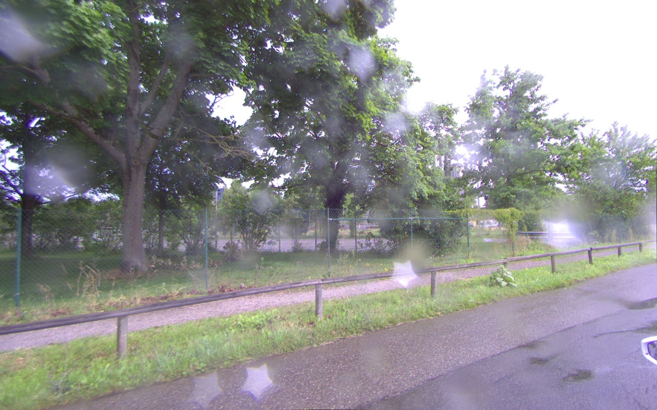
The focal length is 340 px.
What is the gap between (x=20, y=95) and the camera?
17.0ft

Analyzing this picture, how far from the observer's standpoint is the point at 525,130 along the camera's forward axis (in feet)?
62.4

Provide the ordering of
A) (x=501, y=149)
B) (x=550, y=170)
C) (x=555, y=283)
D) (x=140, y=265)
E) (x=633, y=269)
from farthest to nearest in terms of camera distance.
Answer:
1. (x=550, y=170)
2. (x=501, y=149)
3. (x=140, y=265)
4. (x=633, y=269)
5. (x=555, y=283)

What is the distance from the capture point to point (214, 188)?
19.0m

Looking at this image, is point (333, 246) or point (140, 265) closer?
point (140, 265)

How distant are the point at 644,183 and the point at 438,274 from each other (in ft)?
102

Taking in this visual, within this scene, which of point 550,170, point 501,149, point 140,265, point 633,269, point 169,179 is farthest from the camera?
point 550,170

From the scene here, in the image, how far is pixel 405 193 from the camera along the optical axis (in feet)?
43.3

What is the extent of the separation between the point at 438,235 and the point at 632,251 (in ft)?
21.1

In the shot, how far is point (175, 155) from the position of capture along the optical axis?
16.7 metres

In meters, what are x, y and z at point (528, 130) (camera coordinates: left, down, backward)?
(-11.05, -4.16, -18.90)

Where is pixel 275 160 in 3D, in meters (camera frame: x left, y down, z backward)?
(2.89, -2.37, -17.52)

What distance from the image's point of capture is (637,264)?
9.85 m

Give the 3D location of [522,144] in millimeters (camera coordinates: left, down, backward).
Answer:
(-10139, -3224, -17809)

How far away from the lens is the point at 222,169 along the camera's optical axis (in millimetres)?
15913

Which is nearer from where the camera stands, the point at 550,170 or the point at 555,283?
the point at 555,283

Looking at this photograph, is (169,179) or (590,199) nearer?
(169,179)

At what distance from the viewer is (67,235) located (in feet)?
84.4

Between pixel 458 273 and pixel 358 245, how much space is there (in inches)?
410

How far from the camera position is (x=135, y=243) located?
412 inches

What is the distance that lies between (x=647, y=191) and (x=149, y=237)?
3960 centimetres

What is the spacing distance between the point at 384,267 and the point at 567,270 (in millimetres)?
4591

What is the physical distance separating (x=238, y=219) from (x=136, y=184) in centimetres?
881
